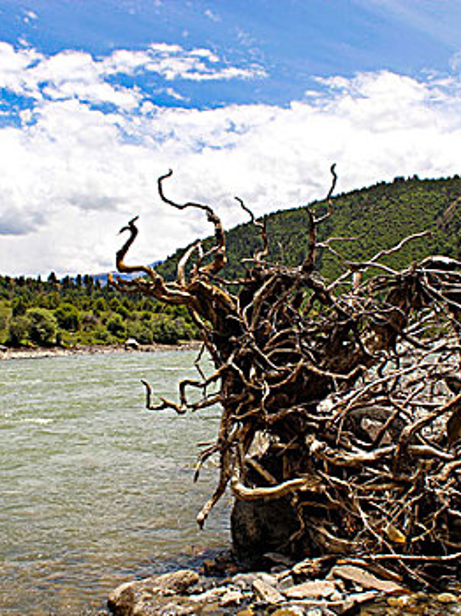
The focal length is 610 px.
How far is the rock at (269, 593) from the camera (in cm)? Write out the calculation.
Opposite edges: (254, 579), (279, 602)
Real size ≈ 31.3 cm
Size in the image = √((279 - 254)² + (602 - 579)²) = 34 px
Depth = focal length × real size / size in the image = 610 × 31.3 / 34 = 561.6 cm
